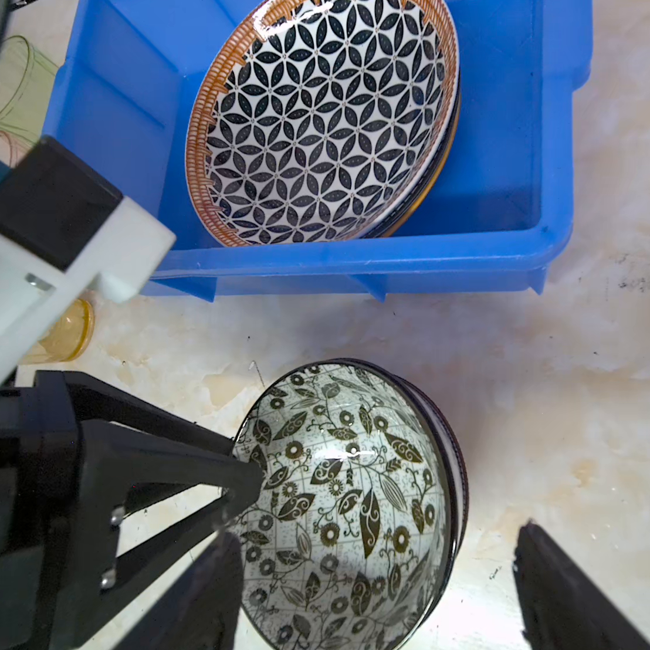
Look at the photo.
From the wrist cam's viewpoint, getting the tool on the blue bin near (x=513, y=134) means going up.
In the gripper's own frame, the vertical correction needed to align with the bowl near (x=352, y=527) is 10.2 cm down.
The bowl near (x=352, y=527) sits 21.4 cm from the camera.
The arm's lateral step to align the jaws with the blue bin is 9.5 cm right.
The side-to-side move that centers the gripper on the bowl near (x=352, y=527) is 1.1 cm left.
